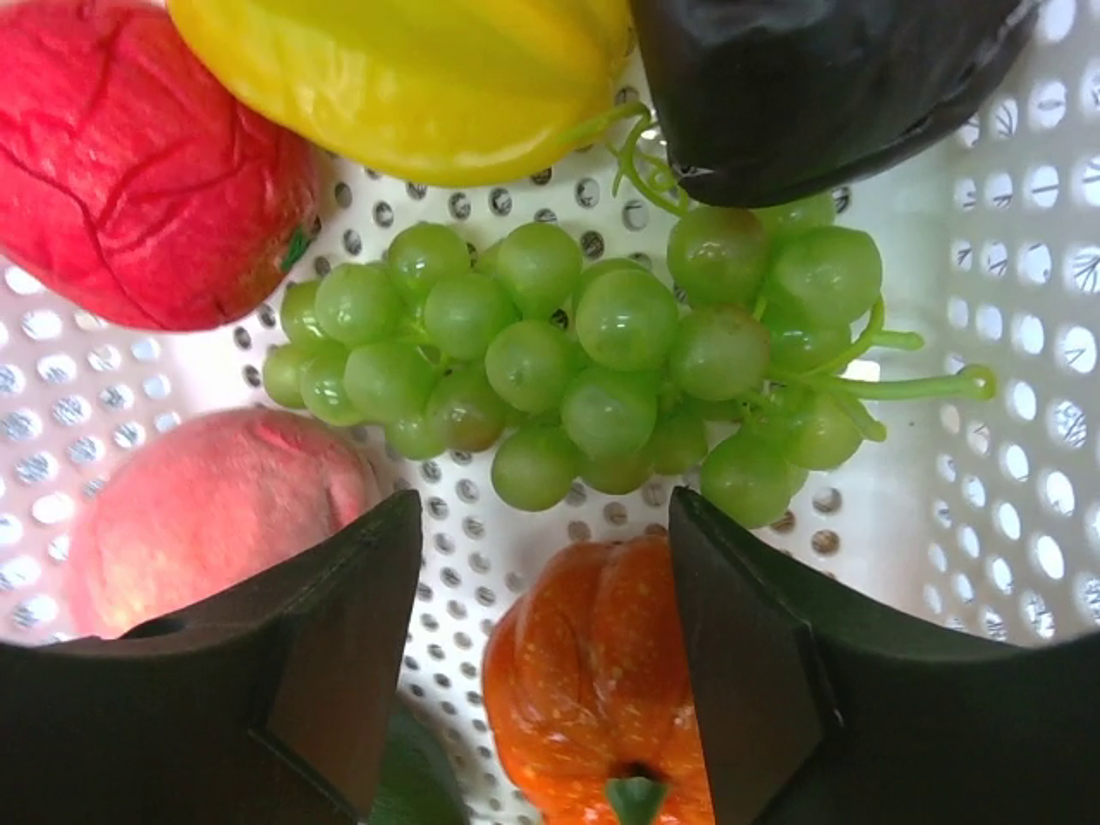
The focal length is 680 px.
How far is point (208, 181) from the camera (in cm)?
12.8
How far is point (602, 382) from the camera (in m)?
0.123
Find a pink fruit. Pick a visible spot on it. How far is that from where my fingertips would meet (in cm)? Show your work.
Where the fingertips would meet: at (544, 507), depth ≈ 14.9 cm
Pink fruit: at (238, 490), depth ≈ 15.4 cm
Ahead = object depth - fingertip depth = 15.4 - 14.9 = 0.5 cm
Right of the fingertips ≈ -7.0 cm
Down from the fingertips ≈ -0.3 cm
Straight-line distance = √(ahead² + right² + down²) = √(0.5² + (-7.0)² + (-0.3)²) = 7.0 cm
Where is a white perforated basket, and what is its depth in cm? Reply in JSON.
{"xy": [965, 523], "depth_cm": 13.8}
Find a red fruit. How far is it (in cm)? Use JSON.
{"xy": [155, 198], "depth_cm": 12.5}
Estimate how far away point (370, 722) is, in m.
0.108
